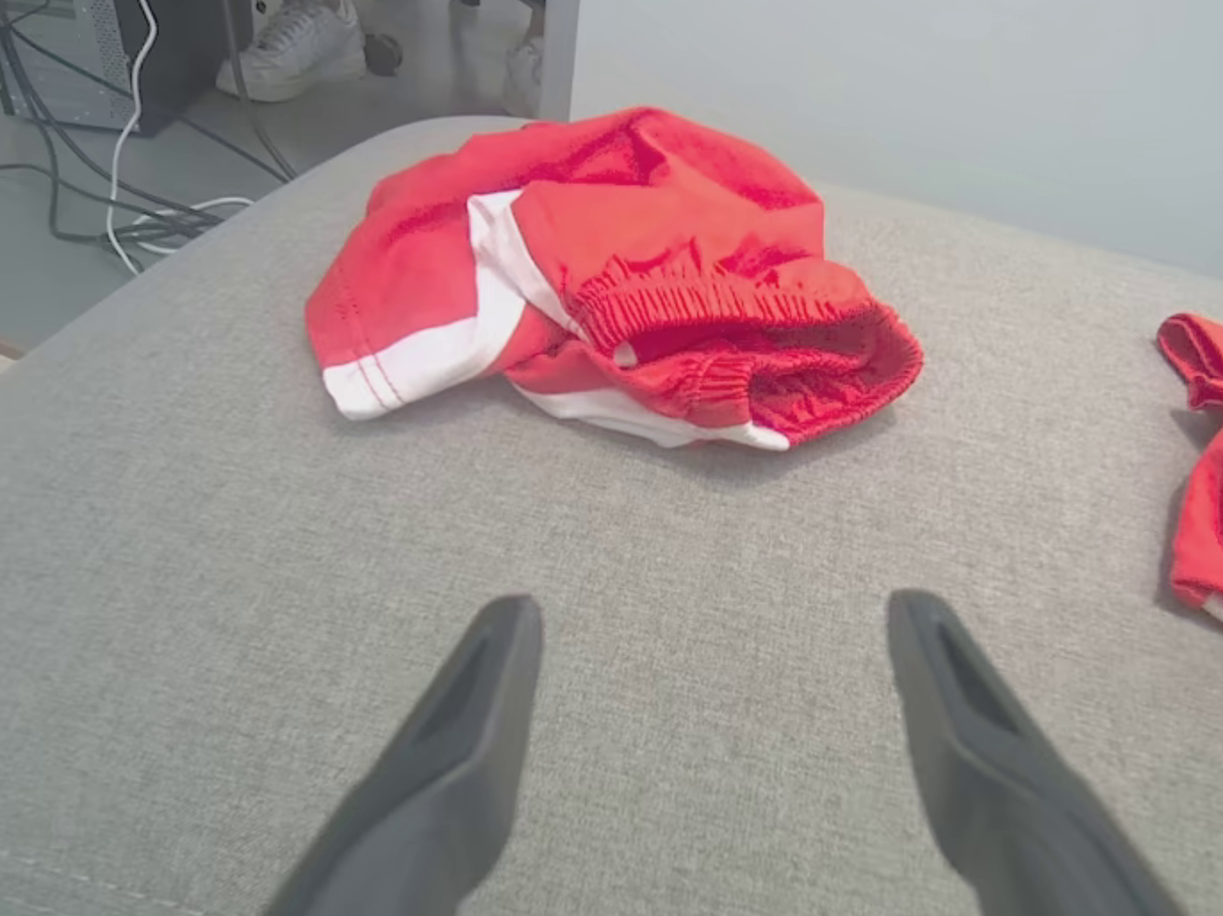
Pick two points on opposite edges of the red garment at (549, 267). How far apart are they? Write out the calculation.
Actual size ≈ 17.4 cm
Endpoints: (342, 250), (868, 295)
Size in pixels = √((868 − 342)² + (295 − 250)²) = 528 px
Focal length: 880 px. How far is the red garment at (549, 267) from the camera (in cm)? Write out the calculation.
Depth = focal length × actual size ÷ size in pixels = 880 × 17.4 ÷ 528 = 29.0 cm
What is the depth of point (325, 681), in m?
0.20
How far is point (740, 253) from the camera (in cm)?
29.2
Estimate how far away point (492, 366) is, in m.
0.26
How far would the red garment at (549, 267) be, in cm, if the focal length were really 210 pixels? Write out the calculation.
Depth = focal length × actual size ÷ size in pixels = 210 × 17.4 ÷ 528 = 6.9 cm
